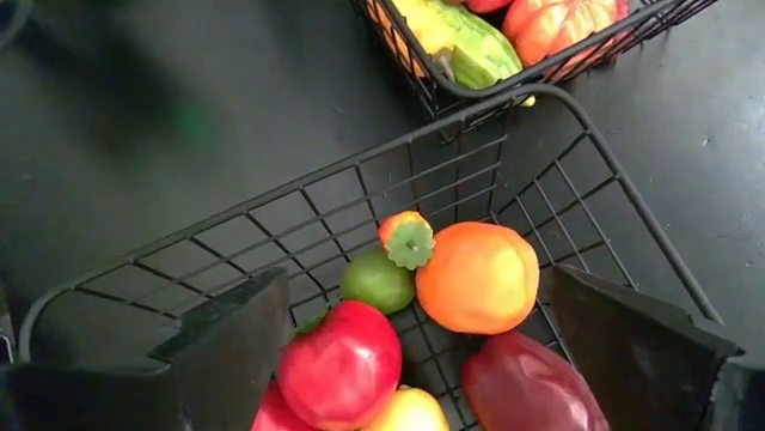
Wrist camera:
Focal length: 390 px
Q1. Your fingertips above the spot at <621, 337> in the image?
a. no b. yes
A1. b

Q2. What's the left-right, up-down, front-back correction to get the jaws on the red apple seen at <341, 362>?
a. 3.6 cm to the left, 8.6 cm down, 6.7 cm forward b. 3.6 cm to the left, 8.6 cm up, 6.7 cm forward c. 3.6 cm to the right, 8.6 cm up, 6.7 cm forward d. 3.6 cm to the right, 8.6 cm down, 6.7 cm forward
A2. a

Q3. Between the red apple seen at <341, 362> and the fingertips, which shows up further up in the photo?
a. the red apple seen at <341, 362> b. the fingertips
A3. b

